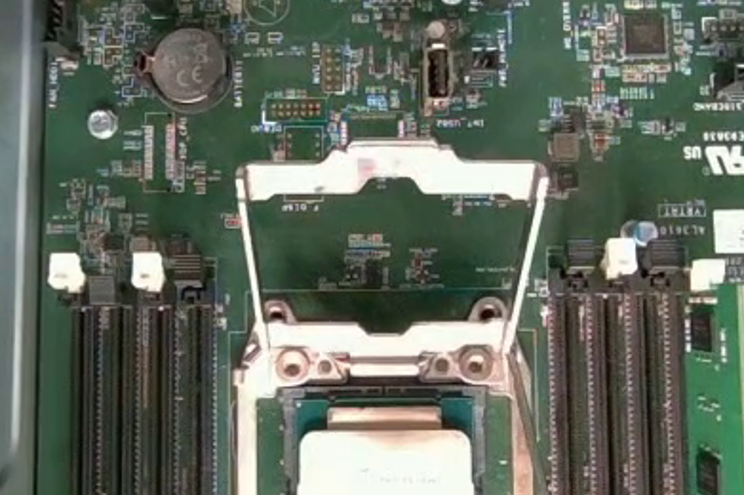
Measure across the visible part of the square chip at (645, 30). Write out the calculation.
Physical size ≈ 1.3 cm
Edge pixels: (645, 10), (645, 58)
Apparent size = 58 - 10 = 48 px
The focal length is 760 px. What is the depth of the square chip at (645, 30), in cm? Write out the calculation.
Depth = focal length · physical size / apparent size = 760 · 1.3 / 48 = 20.6 cm
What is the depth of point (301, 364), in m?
0.189
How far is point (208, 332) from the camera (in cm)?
19.5
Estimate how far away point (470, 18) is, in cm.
20.3
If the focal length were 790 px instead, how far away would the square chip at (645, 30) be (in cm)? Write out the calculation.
Depth = focal length · physical size / apparent size = 790 · 1.3 / 48 = 21.4 cm
